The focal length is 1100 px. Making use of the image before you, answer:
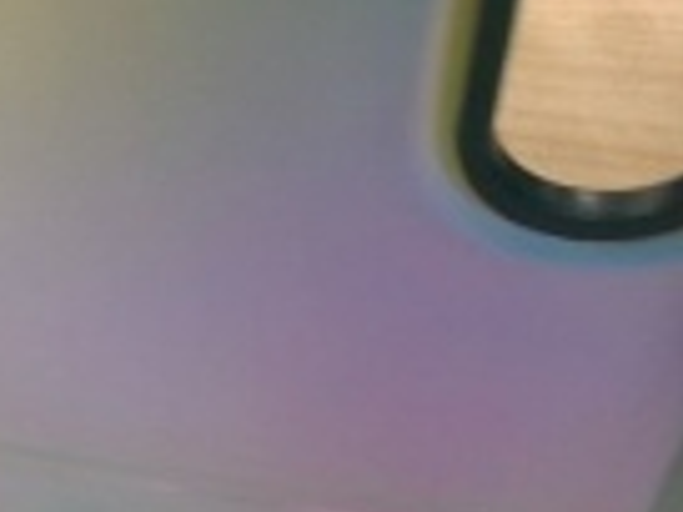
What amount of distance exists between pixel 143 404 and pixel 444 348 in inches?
1.01

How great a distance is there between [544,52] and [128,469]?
17.8 centimetres

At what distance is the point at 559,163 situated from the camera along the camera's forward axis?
240mm

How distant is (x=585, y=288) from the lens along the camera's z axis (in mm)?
78

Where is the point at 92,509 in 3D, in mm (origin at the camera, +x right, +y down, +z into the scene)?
(-21, 22, 92)

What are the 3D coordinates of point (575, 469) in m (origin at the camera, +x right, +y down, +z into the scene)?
(0.018, 0.017, 0.092)

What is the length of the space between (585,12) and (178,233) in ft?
0.661

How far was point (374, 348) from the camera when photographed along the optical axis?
8.4 cm

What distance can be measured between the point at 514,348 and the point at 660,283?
1.1 cm

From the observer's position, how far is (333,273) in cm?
7.8

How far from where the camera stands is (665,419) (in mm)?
73

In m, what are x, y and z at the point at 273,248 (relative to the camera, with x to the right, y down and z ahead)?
(-0.005, 0.000, 0.077)

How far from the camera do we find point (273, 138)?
0.227ft

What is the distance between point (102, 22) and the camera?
62mm

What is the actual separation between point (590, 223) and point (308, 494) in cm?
4.0

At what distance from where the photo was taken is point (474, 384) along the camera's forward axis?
0.087 m

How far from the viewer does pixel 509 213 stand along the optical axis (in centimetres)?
7.3
